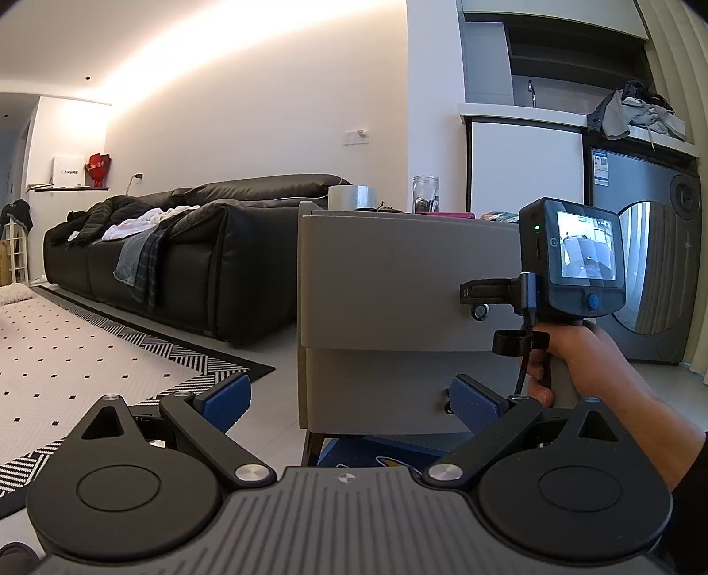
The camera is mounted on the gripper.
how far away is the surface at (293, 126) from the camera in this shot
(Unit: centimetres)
The depth is 207.9 centimetres.

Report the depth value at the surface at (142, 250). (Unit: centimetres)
Maybe 118.5 centimetres.

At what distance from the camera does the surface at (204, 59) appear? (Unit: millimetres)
Around 2274 millimetres.

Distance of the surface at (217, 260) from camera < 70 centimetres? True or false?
false

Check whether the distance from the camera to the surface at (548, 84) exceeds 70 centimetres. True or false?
true

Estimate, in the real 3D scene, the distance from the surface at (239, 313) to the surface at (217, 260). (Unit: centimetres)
19.1 centimetres or so.

